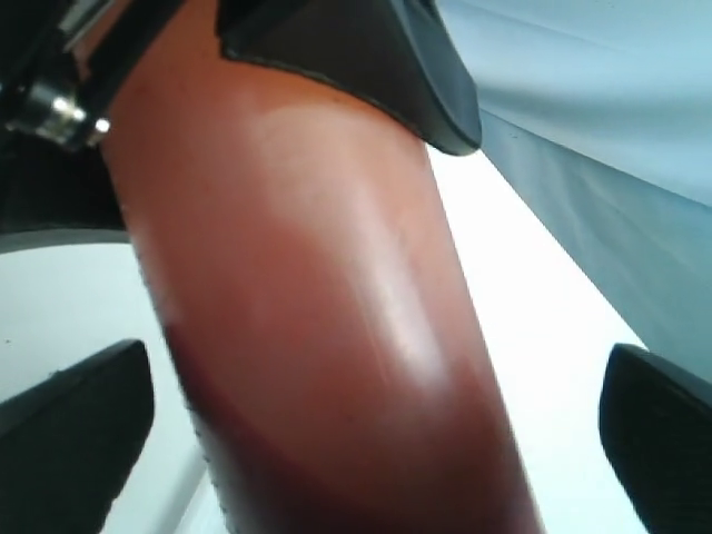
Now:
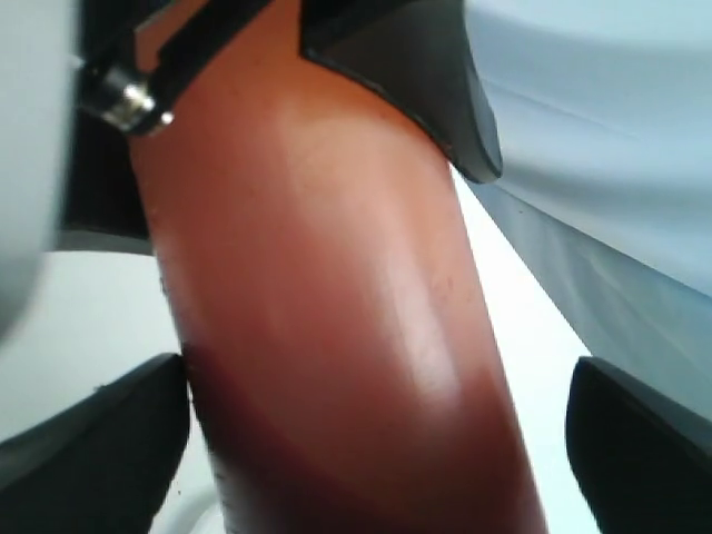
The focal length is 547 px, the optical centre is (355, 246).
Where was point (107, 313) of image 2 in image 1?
[117, 296]
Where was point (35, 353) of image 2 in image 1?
[56, 338]
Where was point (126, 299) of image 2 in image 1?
[133, 283]
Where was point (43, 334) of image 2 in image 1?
[62, 320]
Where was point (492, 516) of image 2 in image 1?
on the gripper
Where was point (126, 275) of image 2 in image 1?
[131, 260]
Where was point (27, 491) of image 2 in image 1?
on the gripper
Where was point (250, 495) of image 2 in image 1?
on the gripper
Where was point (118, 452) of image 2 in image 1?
on the gripper
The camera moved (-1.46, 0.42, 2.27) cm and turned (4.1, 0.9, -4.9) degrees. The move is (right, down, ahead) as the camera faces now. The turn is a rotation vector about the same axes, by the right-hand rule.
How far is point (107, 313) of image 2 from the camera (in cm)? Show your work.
Match in image 1: (117, 296)
Lens distortion: small
Without the rotation = (117, 296) rotated by (-4.1, -0.9, 4.9) degrees = (100, 315)
Parallax in x = 100 - 107 = -7 px, too small to triangulate
Depth ~ 31.8 cm
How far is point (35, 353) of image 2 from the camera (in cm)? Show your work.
Match in image 1: (56, 338)
Lens distortion: small
Without the rotation = (56, 338) rotated by (-4.1, -0.9, 4.9) degrees = (32, 353)
Parallax in x = 32 - 35 = -3 px, too small to triangulate
Depth ~ 28.8 cm
